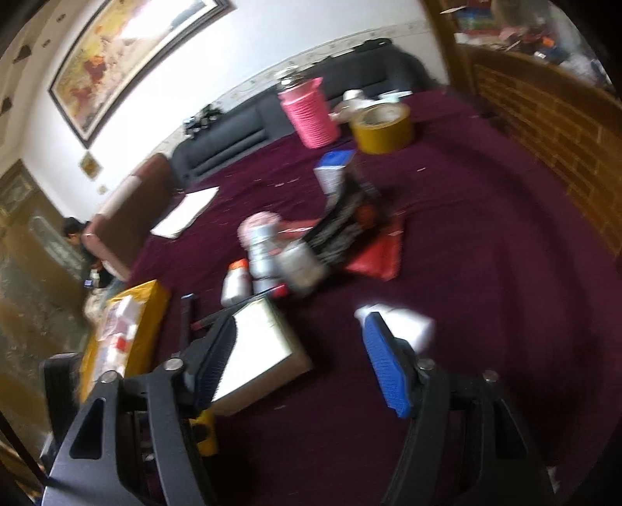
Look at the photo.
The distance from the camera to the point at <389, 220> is 231 mm.
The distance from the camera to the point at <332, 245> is 210 mm.
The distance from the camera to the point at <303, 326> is 226 mm.
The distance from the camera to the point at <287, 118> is 1232 mm.
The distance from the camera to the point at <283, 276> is 236 mm.
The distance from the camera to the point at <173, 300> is 363 mm.
